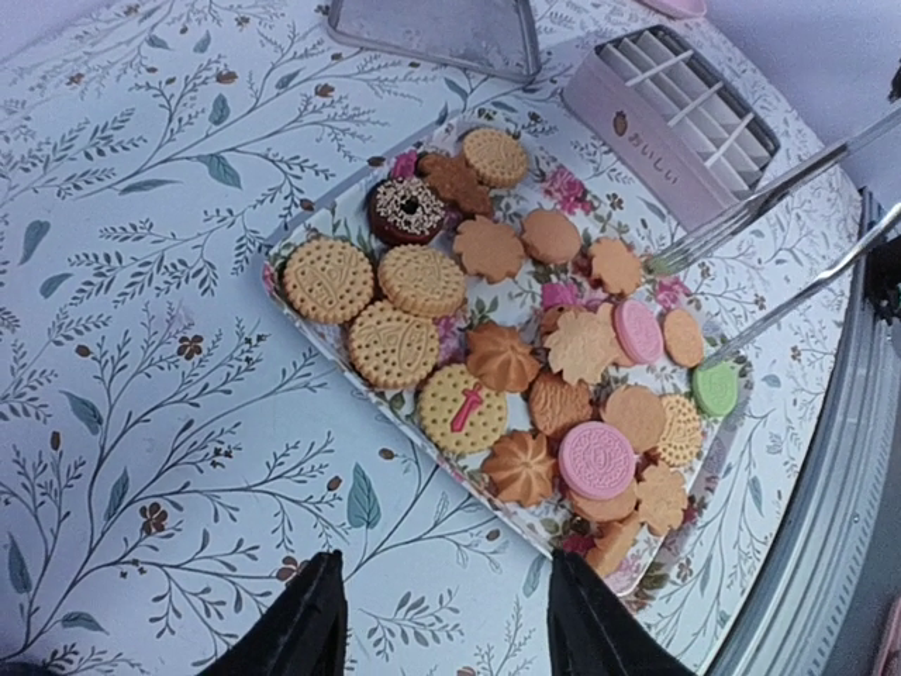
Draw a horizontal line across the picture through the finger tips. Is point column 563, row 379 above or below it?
Above.

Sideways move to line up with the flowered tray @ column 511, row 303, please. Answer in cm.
Right by 3.8 cm.

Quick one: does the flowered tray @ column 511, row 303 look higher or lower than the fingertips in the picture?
Higher.

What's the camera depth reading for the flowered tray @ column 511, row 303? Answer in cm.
28.4 cm.

